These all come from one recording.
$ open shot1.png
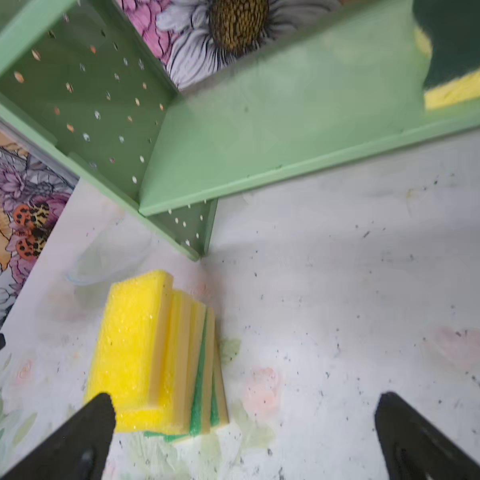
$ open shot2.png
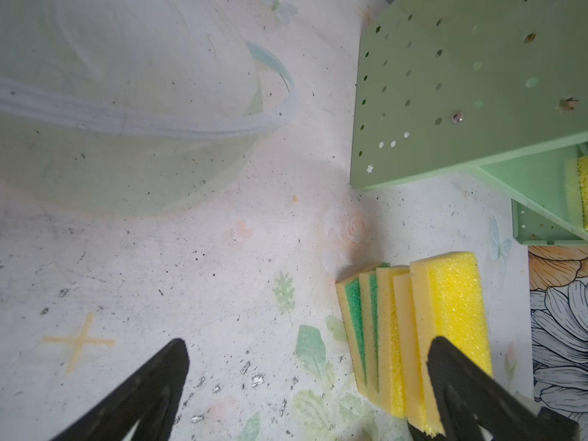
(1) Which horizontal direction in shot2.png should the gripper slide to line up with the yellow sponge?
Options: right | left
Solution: right
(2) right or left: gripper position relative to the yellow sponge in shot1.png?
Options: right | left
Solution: right
